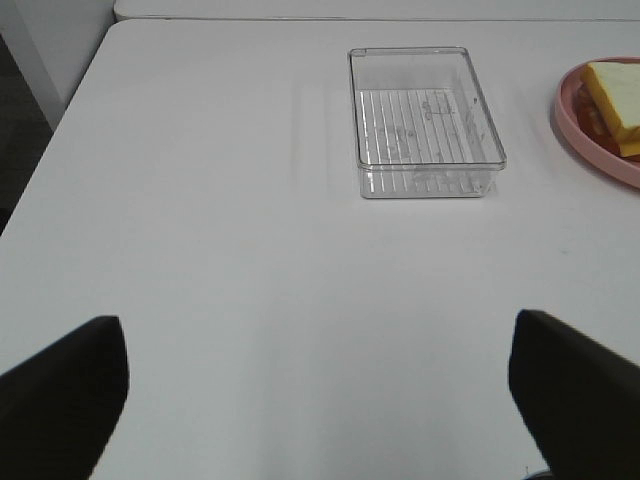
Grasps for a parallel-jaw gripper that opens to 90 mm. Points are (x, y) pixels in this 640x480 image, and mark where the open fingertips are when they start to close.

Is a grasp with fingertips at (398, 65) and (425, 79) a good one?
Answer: No

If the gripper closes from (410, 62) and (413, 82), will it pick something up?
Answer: Yes

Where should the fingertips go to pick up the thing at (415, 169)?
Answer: [[450, 121], [494, 112]]

